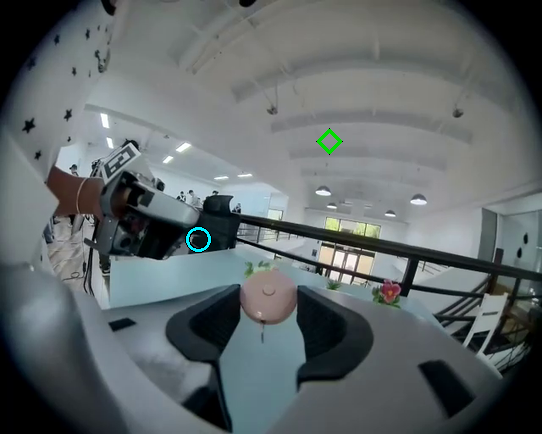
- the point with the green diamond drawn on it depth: 11 ft
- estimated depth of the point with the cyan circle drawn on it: 3 ft
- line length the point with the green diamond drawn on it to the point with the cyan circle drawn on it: 14 ft
